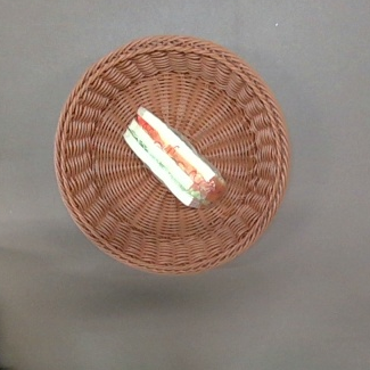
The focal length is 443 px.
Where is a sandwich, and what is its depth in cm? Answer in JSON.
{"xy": [174, 160], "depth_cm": 50.7}
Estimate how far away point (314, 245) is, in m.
0.641
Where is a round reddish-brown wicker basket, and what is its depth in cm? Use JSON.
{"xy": [104, 177], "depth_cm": 60.0}
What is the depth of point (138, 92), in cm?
56.7
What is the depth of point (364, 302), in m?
0.669
